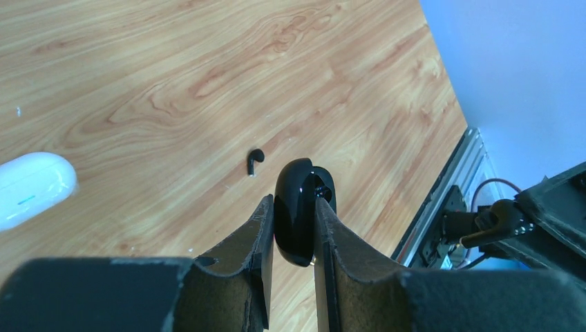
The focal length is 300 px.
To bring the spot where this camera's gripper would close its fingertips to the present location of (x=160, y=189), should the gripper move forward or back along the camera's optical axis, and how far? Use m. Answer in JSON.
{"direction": "forward", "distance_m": 0.129}

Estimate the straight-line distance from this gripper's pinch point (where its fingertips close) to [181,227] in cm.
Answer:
18.1

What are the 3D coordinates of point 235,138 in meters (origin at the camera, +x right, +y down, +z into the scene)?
(-0.069, -0.033, 0.332)

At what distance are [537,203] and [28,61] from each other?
33.9 cm

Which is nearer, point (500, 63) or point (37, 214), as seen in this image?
point (37, 214)

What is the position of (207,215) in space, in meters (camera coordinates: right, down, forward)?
(-0.092, 0.047, 0.303)

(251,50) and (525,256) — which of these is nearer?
(525,256)

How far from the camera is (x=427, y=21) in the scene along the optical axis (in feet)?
2.167

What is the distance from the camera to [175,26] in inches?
11.81

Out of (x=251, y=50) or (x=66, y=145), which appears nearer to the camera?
(x=66, y=145)

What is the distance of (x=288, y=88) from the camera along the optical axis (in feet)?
1.259

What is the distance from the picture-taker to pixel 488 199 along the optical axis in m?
0.752

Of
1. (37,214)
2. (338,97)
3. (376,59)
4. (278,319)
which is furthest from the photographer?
(376,59)

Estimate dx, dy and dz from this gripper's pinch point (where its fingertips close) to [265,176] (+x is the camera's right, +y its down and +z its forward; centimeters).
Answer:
(-3.7, -0.9, 20.1)

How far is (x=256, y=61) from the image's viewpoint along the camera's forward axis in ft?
1.171

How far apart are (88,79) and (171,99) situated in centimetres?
6.8

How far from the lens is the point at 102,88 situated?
25.6 centimetres

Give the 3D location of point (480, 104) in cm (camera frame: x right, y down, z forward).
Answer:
(43.9, -15.6, 71.4)

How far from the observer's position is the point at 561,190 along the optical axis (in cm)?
14.2

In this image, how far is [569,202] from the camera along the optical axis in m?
0.139

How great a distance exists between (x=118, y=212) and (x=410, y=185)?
0.457m

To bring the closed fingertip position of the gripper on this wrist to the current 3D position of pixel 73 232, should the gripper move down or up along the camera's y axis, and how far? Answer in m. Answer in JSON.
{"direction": "down", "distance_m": 0.033}

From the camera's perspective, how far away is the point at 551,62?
0.587 meters

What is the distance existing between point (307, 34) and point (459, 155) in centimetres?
47.2

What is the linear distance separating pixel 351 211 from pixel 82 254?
1.050 feet

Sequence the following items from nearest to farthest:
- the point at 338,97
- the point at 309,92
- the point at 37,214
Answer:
the point at 37,214 < the point at 309,92 < the point at 338,97

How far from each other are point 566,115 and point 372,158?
48.4 cm
